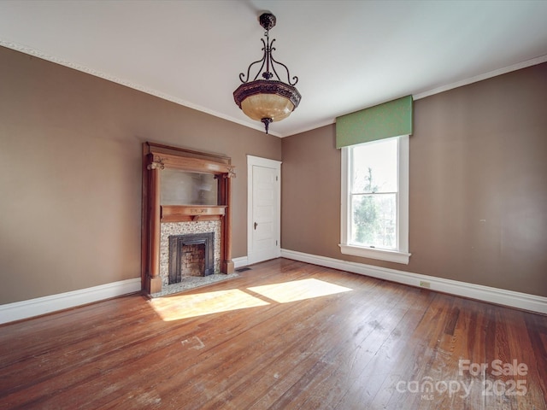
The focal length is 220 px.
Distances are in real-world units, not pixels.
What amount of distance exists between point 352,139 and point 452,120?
4.65ft

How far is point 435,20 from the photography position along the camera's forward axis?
2.01 m

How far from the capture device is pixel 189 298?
2996mm

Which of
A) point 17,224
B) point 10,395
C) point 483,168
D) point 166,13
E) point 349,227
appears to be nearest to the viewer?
point 10,395

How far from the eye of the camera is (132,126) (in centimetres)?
319

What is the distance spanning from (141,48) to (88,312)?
3081mm

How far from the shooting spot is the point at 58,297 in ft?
8.59

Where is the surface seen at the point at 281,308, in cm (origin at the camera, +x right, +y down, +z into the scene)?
(10, 128, 272)

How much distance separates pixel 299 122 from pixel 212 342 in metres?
4.08

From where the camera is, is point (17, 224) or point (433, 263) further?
point (433, 263)

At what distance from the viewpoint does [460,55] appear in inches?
99.2

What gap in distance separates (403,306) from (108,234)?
3964mm

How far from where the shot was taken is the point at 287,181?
525 cm

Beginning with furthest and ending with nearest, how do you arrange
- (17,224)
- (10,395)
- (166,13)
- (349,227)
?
(349,227) > (17,224) > (166,13) > (10,395)

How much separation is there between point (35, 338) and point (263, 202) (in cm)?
376

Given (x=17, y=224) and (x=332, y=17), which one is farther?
(x=17, y=224)

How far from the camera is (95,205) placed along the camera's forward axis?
2889 millimetres

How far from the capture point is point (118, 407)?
138 cm

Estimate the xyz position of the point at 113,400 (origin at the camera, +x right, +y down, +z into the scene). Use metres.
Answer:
(-1.04, 1.27, 1.44)

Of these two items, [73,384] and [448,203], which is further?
[448,203]

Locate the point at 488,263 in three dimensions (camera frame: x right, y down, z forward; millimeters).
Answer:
(2763, 753, 2848)

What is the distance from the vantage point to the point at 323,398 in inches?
57.3

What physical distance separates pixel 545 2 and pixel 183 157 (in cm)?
411
